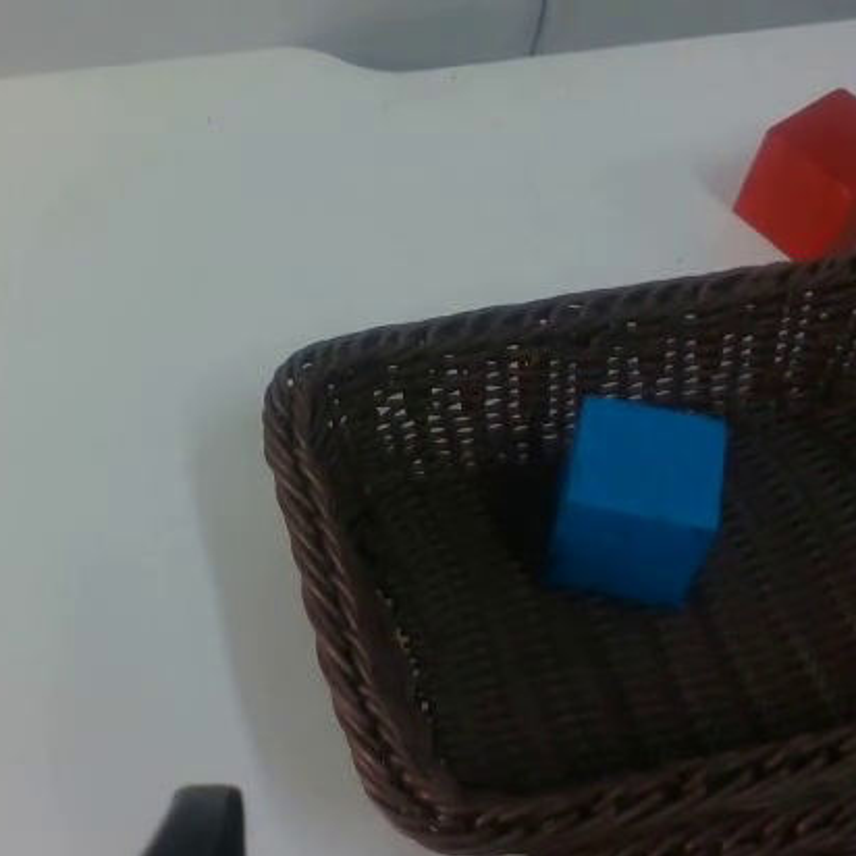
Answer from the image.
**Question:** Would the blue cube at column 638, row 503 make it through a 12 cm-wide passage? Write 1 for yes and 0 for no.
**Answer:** 1

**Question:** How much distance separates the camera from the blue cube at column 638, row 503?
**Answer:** Approximately 42 cm.

